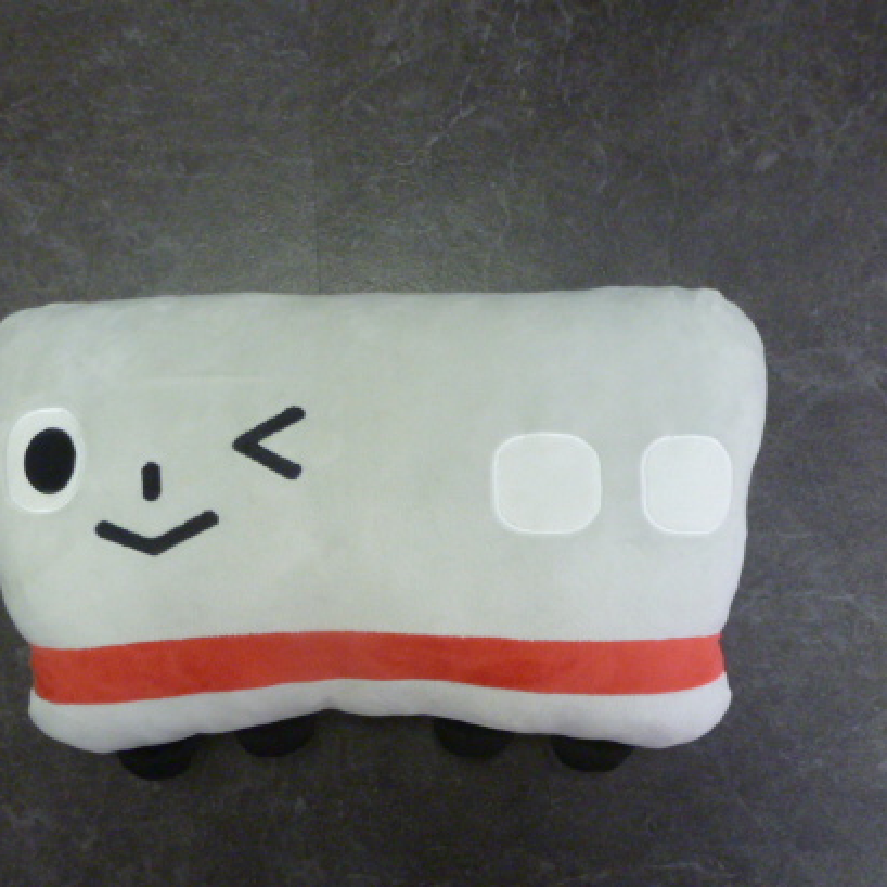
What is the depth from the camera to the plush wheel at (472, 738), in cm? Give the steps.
Edges: (433, 724), (510, 742)
Actual span across the view: about 4.5 cm
Span in pixels = sqrt((510 - 433)^2 + (742 - 724)^2) = 79 px
Focal length: about 960 px
Distance = focal length * actual span / span in pixels = 960 * 4.5 / 79 = 54.7 cm
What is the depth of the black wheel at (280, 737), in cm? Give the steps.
Edges: (237, 741), (315, 723)
Actual span across the view: about 4.6 cm
Span in pixels = sqrt((315 - 237)^2 + (741 - 723)^2) = 80 px
Distance = focal length * actual span / span in pixels = 960 * 4.6 / 80 = 55.2 cm
